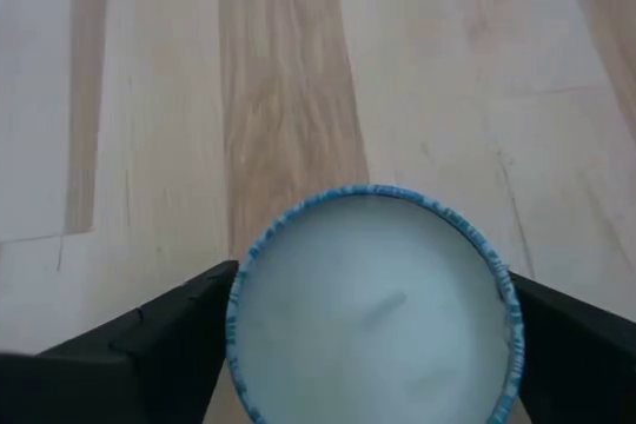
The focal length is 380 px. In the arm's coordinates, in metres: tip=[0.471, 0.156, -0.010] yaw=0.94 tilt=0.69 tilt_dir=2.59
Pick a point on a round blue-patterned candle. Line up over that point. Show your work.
Round blue-patterned candle: pixel (372, 318)
Spot straight below the gripper: (361, 277)
Gap right in the picture: about 0.002 m
Gap up in the picture: about -0.013 m
Picture right, in the arm's axes = (cos(yaw), sin(yaw)) = (cos(0.94), sin(0.94)) = (0.590, 0.808)
Picture up, in the arm's axes = (-sin(yaw), cos(yaw)) = (-0.808, 0.590)
Move = gap right * picture right + gap up * picture up = 0.002 * (0.590, 0.808) + (-0.013) * (-0.808, 0.590) = (0.012, -0.006) m
Goal = tip + move = (0.471, 0.156) + (0.012, -0.006) = (0.483, 0.150) m
Length of the move = sqrt(0.012^2 + (-0.006)^2) = 0.013 m
Lined up already (within 0.02 m)? 0.013 < 0.02, so yes
